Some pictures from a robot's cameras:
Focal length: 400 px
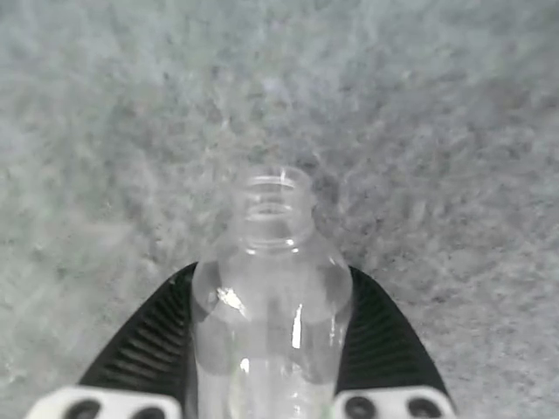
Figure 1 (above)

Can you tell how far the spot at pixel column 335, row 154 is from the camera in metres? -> 0.11 m
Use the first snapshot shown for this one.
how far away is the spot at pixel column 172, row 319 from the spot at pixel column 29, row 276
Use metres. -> 0.07 m
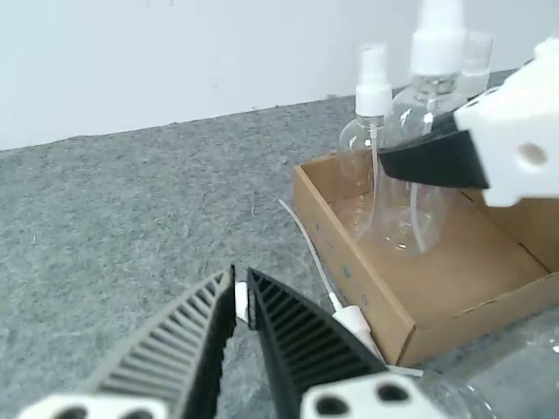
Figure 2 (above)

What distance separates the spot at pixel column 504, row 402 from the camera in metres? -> 0.21 m
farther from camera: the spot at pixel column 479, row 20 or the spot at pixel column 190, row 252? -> the spot at pixel column 479, row 20
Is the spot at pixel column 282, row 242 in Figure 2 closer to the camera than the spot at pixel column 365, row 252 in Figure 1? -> no
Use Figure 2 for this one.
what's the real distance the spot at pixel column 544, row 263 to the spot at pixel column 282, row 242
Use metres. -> 0.18 m
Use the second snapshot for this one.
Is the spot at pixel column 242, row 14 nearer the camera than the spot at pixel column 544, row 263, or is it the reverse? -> the spot at pixel column 544, row 263
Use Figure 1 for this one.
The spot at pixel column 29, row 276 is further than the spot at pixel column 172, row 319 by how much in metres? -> 0.04 m
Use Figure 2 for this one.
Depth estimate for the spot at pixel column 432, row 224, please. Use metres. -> 0.27 m
